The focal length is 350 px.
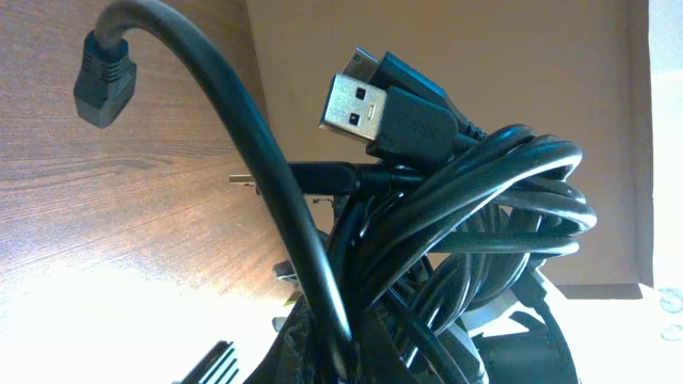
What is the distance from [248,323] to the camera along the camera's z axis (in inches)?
27.09

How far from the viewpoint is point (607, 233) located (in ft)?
2.42

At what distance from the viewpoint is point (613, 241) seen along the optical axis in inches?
29.10

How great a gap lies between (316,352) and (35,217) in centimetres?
40.8

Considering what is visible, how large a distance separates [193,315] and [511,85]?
2.482ft

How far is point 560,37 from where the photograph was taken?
69.4cm

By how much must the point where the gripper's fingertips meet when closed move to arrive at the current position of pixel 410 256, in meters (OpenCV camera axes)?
(0.021, -0.015, 0.007)

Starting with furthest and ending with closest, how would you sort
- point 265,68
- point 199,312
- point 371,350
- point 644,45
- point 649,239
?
point 265,68, point 649,239, point 644,45, point 199,312, point 371,350

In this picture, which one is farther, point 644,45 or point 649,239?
point 649,239

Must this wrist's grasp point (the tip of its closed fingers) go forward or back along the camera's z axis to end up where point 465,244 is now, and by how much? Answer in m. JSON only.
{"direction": "forward", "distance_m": 0.019}

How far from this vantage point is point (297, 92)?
86.1 cm

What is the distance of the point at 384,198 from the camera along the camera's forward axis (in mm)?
112

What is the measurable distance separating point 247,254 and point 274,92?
415mm

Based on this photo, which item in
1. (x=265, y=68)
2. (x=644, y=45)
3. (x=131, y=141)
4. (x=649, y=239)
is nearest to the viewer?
(x=131, y=141)

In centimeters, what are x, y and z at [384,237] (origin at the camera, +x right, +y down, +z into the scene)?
(1.2, 1.3, 10.2)

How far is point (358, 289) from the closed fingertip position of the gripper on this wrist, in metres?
0.01

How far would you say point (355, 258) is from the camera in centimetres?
10.3

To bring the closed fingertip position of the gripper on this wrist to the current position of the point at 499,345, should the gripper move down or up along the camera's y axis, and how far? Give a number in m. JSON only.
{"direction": "down", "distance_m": 0.074}

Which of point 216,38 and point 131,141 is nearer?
point 131,141

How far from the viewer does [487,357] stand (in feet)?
0.79

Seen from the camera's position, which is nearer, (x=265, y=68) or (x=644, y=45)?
(x=644, y=45)

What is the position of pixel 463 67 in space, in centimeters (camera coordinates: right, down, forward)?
(26.5, -27.3, 75.5)

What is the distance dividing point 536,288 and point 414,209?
0.16 m

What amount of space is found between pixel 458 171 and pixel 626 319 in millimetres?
976

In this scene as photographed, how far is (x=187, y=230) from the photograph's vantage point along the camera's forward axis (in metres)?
0.55

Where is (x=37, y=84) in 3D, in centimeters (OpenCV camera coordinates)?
(-32.4, -11.5, 36.5)

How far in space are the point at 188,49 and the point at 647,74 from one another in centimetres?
84.2
